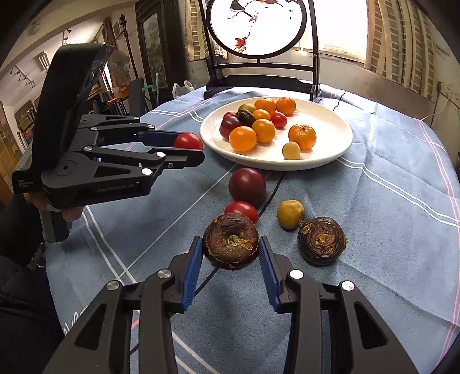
The width across the yellow fruit seen at (290, 214) works out to 27 millimetres.
Comparing the yellow fruit seen at (290, 214) with the wrinkled dark brown fruit seen at (230, 244), the object at greater depth is the yellow fruit.
The estimated distance from the yellow fruit seen at (290, 214) to the wrinkled dark brown fruit seen at (230, 244) is 70 millimetres.
